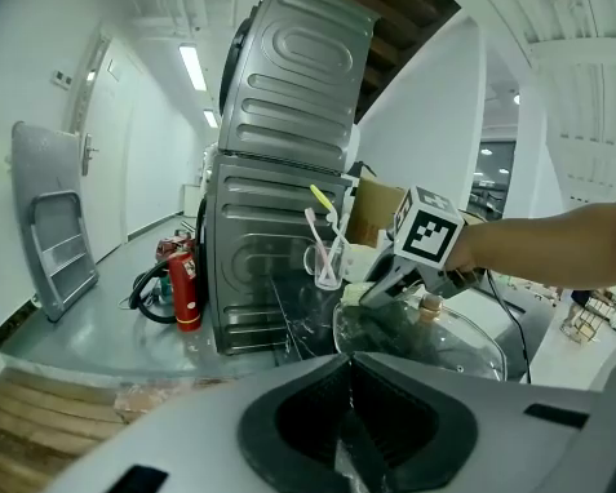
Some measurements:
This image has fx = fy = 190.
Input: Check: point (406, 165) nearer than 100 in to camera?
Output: yes
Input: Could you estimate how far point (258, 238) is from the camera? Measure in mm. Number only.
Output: 740
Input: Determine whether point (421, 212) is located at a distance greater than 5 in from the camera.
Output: yes
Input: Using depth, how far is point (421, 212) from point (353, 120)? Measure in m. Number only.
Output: 0.710
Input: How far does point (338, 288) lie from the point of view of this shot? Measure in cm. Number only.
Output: 45.4
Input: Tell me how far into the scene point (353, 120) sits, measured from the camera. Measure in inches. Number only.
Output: 28.0
